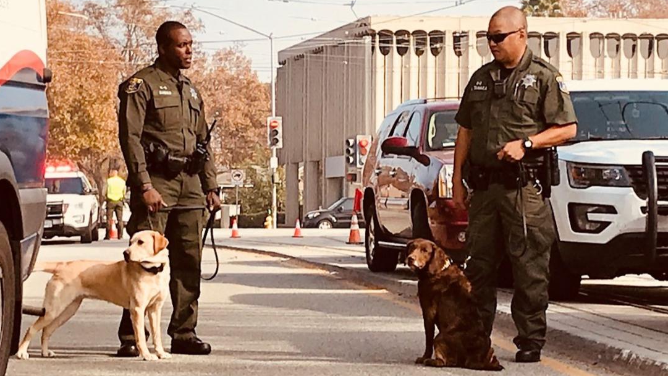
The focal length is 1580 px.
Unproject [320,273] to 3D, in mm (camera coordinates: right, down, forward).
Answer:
(-172, 1080, 19997)

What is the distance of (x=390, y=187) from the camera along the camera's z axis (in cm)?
1737

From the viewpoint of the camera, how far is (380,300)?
1484 centimetres

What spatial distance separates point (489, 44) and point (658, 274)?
5345mm

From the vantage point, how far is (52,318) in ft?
31.7

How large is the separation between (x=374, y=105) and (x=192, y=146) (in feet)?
220

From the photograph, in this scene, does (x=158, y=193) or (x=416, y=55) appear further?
(x=416, y=55)

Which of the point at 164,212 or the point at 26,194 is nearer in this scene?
the point at 26,194

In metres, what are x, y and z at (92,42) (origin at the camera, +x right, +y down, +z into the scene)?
(-9.62, -5.79, 63.08)

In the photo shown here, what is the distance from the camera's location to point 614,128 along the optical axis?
13.9m

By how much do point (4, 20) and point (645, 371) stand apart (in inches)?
160

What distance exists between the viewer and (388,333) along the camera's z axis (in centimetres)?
1147

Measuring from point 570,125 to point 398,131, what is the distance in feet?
27.5

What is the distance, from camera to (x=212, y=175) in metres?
10.2

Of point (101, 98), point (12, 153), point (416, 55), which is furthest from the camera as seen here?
point (416, 55)

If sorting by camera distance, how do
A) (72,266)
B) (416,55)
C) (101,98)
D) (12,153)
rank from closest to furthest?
(12,153)
(72,266)
(101,98)
(416,55)

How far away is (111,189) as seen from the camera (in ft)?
118

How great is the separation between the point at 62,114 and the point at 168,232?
4872 centimetres

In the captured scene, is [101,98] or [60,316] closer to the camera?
[60,316]

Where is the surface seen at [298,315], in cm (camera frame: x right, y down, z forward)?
(-30, 106, 1321)

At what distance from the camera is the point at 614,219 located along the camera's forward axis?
41.3ft

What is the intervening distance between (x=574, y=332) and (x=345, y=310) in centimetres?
357

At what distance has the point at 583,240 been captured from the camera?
12662 millimetres
